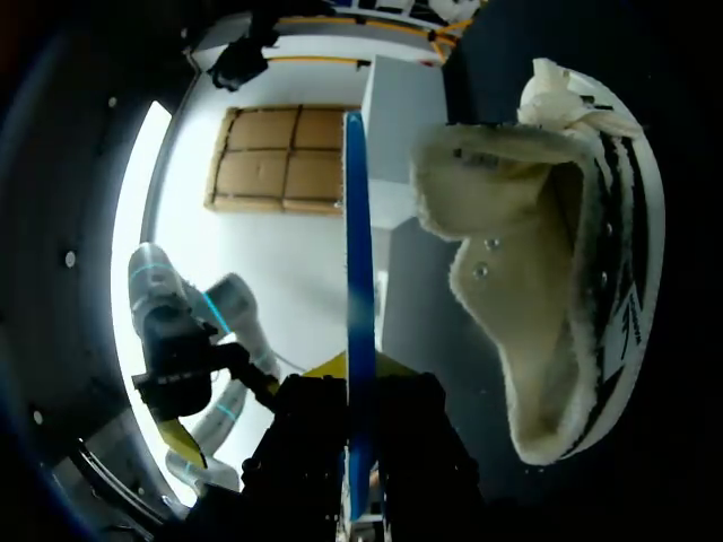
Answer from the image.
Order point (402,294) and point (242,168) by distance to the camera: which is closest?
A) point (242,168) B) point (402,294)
B
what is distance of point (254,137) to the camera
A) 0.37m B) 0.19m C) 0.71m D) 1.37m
D
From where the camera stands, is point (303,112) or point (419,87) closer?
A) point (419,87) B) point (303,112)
A
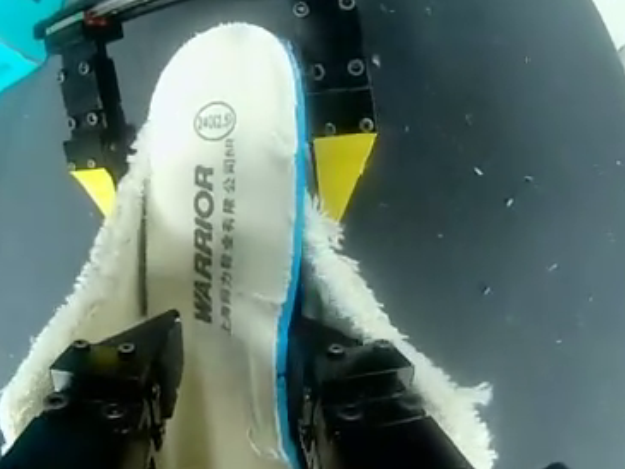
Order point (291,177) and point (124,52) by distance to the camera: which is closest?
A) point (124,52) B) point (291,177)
B
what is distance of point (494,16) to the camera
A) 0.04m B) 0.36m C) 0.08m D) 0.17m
D
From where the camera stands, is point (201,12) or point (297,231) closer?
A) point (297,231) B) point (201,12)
A
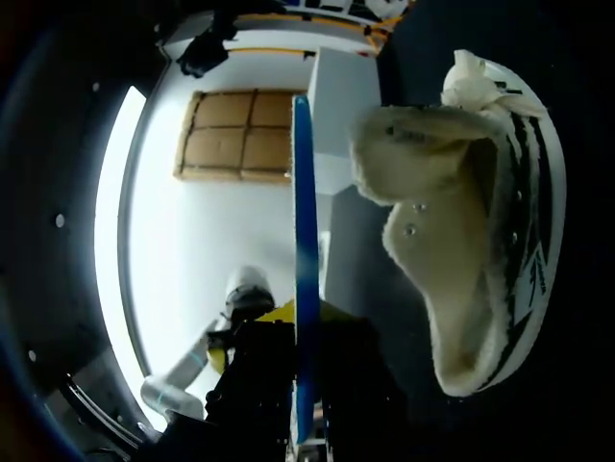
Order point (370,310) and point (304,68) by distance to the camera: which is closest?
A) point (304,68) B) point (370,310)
B
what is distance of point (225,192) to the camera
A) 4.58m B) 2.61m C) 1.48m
C
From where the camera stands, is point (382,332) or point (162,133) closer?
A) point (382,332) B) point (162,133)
A
